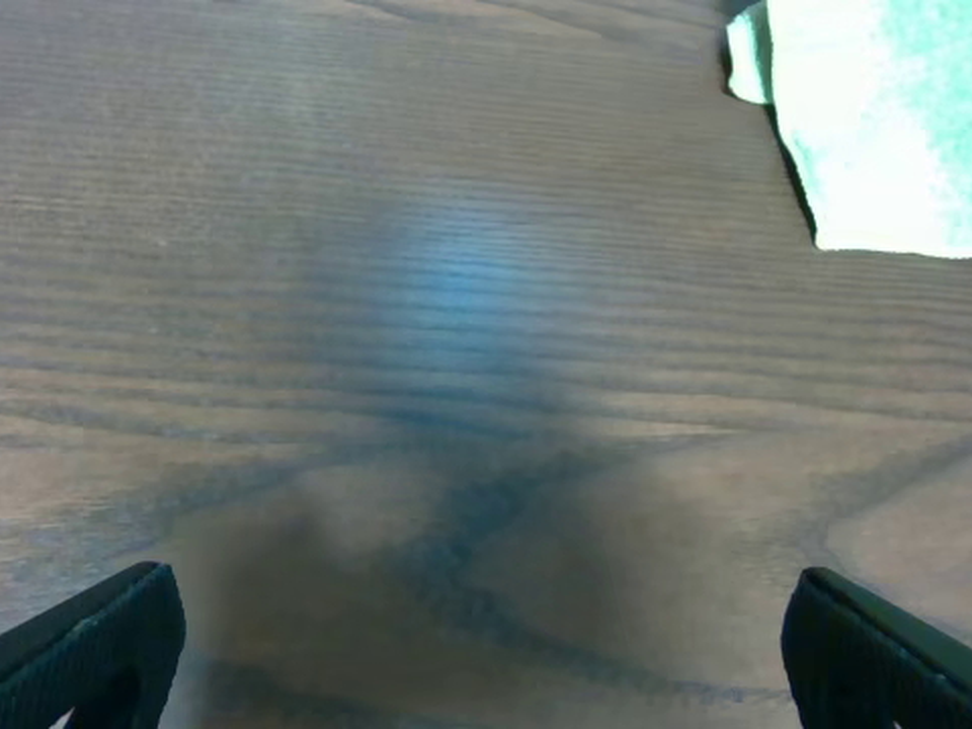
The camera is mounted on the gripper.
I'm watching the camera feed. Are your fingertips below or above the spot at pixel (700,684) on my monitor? Above
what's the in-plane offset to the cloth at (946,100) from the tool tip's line Right by 190 mm; up by 53 mm
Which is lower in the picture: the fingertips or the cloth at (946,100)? The fingertips
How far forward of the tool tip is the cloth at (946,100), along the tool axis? 213 mm
